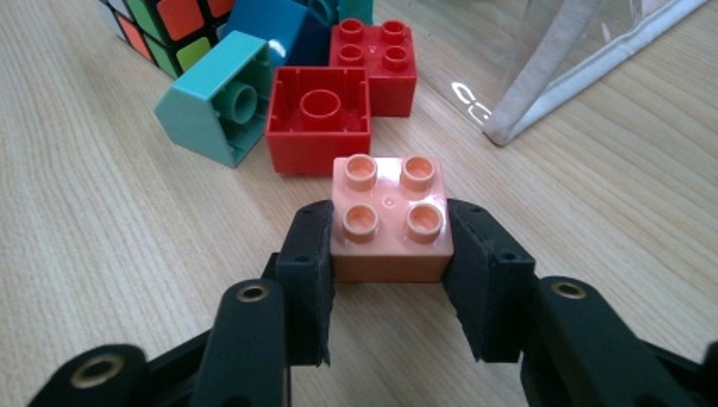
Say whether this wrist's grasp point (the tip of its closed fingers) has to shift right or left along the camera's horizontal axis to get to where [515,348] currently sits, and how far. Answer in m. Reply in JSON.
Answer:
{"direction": "right", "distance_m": 0.022}

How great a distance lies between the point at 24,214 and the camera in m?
0.12

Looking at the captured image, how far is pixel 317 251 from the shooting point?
0.225 ft

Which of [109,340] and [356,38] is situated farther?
[356,38]

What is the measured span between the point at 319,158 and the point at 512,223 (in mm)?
67

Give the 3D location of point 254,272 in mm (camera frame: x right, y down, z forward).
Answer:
(-31, 20, 110)

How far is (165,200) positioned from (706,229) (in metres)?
0.18

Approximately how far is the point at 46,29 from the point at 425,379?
218 mm

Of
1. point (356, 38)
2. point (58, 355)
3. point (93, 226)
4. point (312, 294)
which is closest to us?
point (312, 294)

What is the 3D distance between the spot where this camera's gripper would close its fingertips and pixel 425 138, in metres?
0.05

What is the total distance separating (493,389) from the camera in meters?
0.10

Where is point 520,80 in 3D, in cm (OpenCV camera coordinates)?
(5.5, -4.2, 12.4)

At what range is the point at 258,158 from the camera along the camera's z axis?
0.13 m

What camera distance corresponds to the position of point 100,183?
12.5 centimetres

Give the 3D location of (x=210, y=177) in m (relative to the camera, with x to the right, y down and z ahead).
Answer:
(-0.051, -0.009, 0.128)

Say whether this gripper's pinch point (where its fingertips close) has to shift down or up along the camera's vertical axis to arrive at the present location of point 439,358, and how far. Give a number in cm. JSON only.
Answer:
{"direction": "down", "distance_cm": 3.5}

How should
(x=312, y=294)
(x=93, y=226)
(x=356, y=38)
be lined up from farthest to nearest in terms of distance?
(x=356, y=38)
(x=93, y=226)
(x=312, y=294)

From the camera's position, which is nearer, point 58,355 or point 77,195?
point 58,355

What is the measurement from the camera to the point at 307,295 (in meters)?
0.07

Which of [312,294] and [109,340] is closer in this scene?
[312,294]

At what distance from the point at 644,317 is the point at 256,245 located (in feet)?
0.39

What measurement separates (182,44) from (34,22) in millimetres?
95

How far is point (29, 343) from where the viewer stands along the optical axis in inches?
3.84

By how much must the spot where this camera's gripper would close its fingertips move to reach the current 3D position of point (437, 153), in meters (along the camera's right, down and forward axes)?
(0.021, -0.025, 0.025)

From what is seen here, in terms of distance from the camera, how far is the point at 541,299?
0.06 metres

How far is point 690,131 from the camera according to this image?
0.483ft
